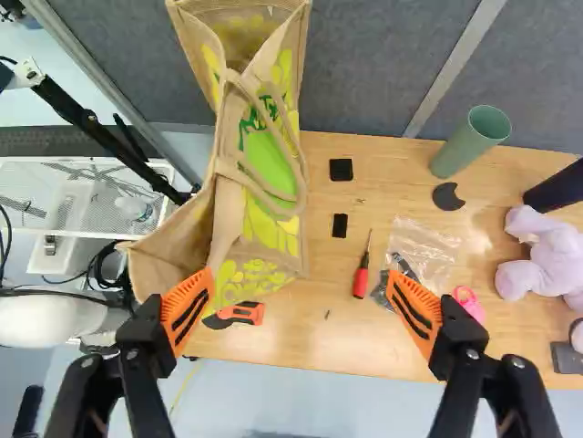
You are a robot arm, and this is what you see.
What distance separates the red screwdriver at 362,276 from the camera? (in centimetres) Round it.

48 centimetres.

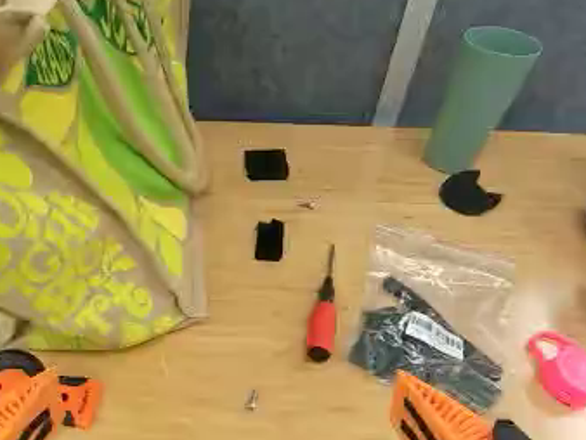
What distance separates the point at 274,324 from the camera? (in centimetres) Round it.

42 centimetres.

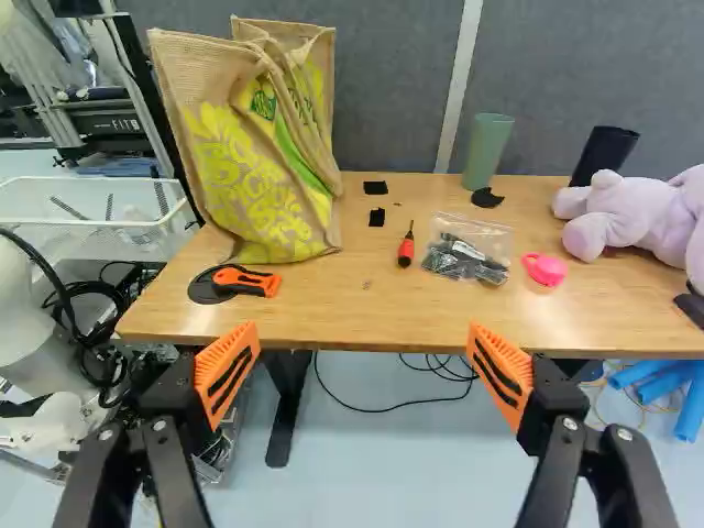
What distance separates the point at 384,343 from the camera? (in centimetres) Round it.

34 centimetres.

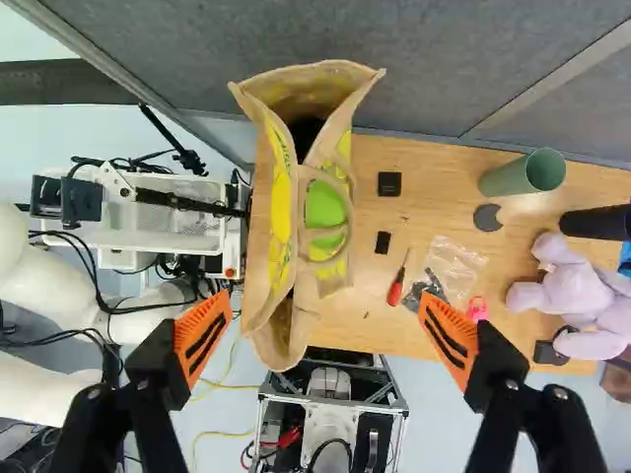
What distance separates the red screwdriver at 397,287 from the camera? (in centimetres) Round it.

63 centimetres.

